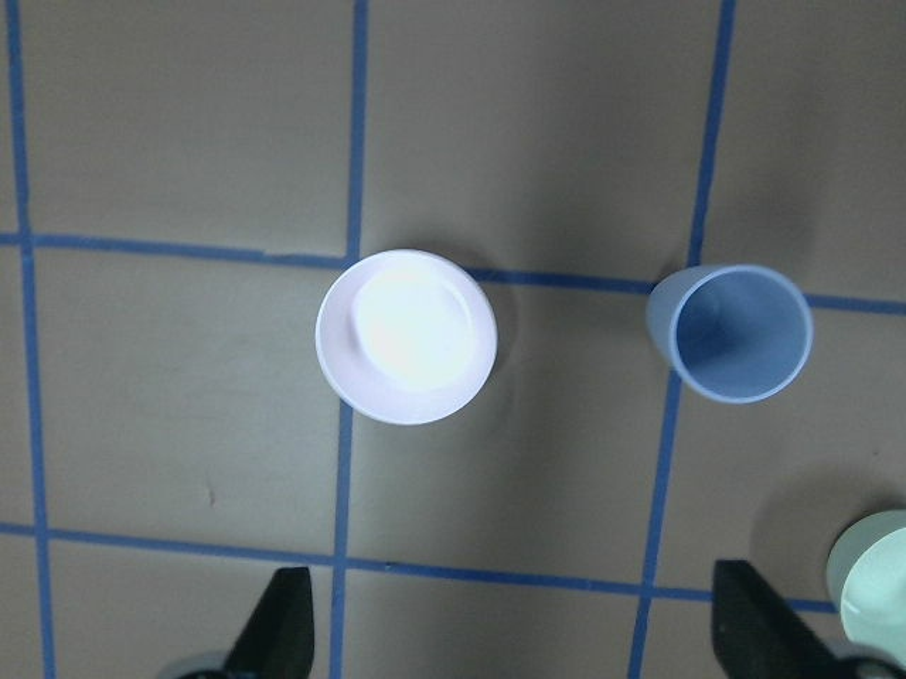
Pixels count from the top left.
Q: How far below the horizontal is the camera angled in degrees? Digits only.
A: 76
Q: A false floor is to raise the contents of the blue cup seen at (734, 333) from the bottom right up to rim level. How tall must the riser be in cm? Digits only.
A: 9
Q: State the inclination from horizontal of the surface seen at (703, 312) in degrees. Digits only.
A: 2
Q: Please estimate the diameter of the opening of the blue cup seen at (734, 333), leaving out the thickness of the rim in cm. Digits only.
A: 8
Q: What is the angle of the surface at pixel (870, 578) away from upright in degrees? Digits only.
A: 83
